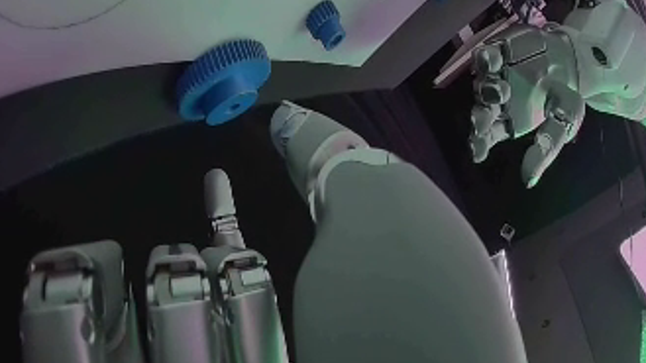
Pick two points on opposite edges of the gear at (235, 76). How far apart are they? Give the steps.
Physical span ≈ 5.8 cm
Edges: (176, 106), (269, 60)
Span in the image = √((269 - 176)² + (106 - 60)²) = 104 px
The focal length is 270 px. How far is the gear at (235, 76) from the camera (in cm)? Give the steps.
Depth = focal length · physical span / span in the image = 270 · 5.8 / 104 = 15.1 cm
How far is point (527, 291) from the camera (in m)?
1.71
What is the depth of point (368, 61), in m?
0.32
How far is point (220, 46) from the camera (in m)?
0.13
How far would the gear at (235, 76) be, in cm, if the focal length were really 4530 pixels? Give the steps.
Depth = focal length · physical span / span in the image = 4530 · 5.8 / 104 = 252.6 cm
